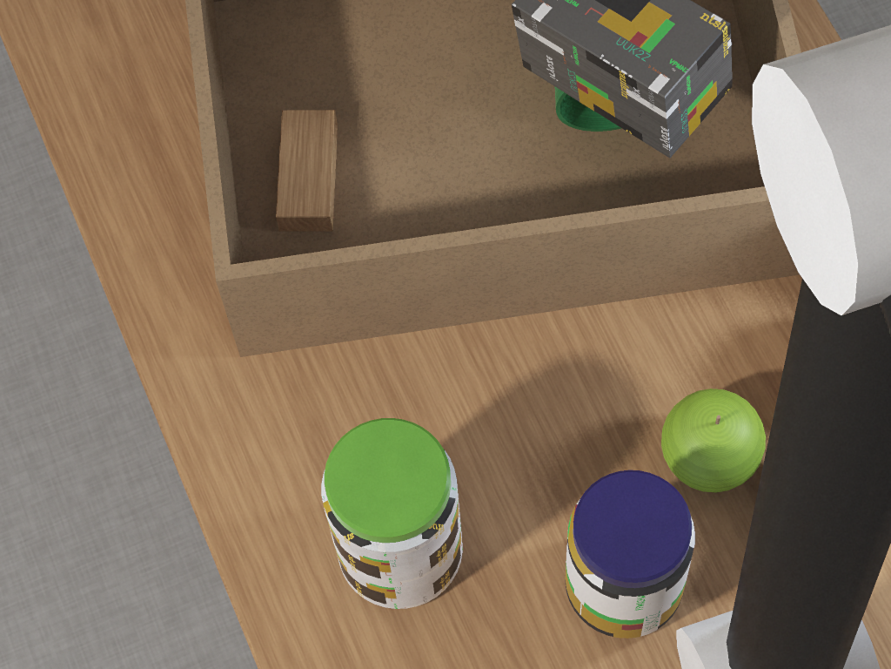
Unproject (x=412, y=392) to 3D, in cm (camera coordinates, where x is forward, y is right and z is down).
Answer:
(137.2, -2.2, 3.9)

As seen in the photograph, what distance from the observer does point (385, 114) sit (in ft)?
4.787

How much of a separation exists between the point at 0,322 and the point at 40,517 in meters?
0.240

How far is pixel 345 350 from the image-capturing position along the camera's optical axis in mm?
1387

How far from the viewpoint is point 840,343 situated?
0.725m

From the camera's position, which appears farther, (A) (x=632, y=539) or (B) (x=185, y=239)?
(B) (x=185, y=239)

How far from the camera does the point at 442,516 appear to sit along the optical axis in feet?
3.943

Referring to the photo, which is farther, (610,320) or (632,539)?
(610,320)

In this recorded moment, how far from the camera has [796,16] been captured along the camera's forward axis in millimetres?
1484

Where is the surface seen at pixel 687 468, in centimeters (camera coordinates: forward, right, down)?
(129.5, 15.6, 8.6)

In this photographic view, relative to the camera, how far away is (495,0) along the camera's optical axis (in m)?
1.496

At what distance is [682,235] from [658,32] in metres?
0.132

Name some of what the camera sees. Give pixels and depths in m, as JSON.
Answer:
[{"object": "box", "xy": [631, 61], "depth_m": 1.283}, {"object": "block", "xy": [306, 171], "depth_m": 1.416}]

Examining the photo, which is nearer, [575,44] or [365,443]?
[365,443]

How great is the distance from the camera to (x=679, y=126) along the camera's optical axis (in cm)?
131.6

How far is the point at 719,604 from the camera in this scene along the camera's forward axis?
51.32 inches

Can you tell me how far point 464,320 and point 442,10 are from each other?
25.5 centimetres

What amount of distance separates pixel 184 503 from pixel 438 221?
83.6cm
